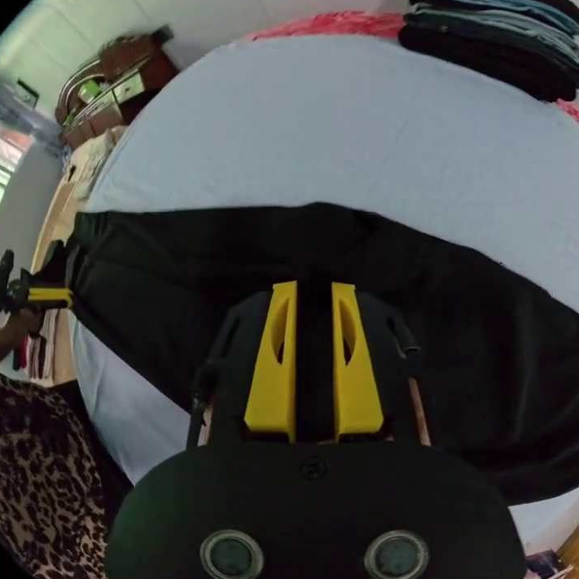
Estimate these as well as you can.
Report the depth value at the spot at (362, 229). (Unit: cm) No need to be exact. Just the number.
33
Guess how far the spot at (432, 281) is from the lens. (Unit: cm) No need to be exact. Just the number.
27
please estimate depth for the spot at (447, 259)
(Unit: cm) No need to be exact. Just the number.
27
